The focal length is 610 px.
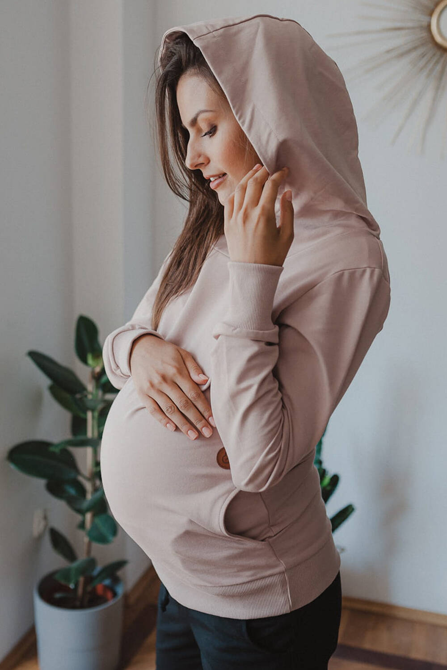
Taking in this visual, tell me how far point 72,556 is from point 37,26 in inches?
61.0

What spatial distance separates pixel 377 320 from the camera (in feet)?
2.60

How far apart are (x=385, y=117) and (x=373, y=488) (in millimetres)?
1231

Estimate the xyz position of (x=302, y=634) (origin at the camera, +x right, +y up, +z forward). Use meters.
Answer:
(0.12, -0.44, 0.90)

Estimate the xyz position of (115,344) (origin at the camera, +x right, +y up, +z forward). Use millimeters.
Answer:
(-184, -16, 1041)

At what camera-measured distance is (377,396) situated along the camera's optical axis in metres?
2.05

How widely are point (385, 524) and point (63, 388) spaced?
120 centimetres

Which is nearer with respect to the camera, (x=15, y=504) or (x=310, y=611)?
(x=310, y=611)

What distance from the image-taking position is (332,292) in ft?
2.48

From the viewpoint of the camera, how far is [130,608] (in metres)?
2.16

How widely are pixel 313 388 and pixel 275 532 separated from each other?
25 centimetres

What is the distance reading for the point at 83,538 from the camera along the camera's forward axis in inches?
83.5

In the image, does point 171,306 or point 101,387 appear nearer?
point 171,306

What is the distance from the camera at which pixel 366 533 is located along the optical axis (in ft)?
7.06

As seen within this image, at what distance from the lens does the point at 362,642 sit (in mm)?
2023

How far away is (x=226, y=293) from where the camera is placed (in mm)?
916

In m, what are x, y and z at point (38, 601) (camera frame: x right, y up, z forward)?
(-0.53, -0.77, 1.76)

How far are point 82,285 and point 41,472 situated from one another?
622mm

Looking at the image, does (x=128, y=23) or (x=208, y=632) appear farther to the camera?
(x=128, y=23)

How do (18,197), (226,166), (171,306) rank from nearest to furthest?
(226,166), (171,306), (18,197)

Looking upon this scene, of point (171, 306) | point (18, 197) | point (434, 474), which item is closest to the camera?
point (171, 306)

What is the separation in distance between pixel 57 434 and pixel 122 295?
19.9 inches

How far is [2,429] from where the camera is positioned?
66.7 inches
